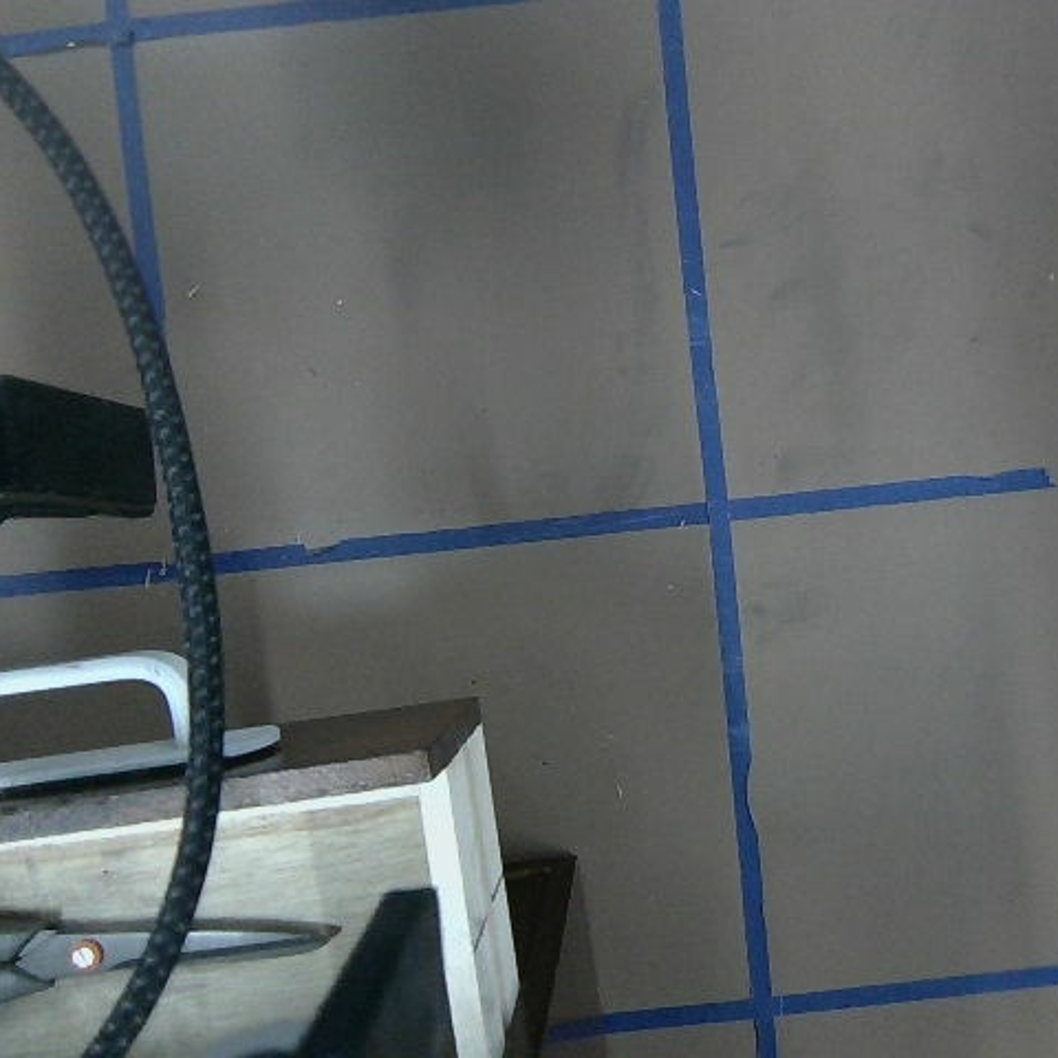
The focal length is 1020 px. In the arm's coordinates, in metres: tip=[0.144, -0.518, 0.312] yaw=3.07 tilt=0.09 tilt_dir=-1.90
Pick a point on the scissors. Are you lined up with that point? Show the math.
Scissors: pixel (71, 955)
Spot straight below the gripper: (687, 644)
Gap right in the image: about -0.220 m
Gap up in the image: about -0.087 m
Image right, in the arm's axes = (cos(yaw), sin(yaw)) = (cos(3.07), sin(3.07)) = (-0.997, 0.072)
Image up, in the arm's axes = (-sin(yaw), cos(yaw)) = (-0.072, -0.997)
Move = gap right * image right + gap up * image up = -0.220 * (-0.997, 0.072) + (-0.087) * (-0.072, -0.997) = (0.226, 0.071) m
Goal = tip + move = (0.144, -0.518) + (0.226, 0.071) = (0.370, -0.447) m
Distance to move = sqrt(0.226^2 + 0.071^2) = 0.237 m
Lined up (within 0.02 m)? 0.237 >= 0.02, so no
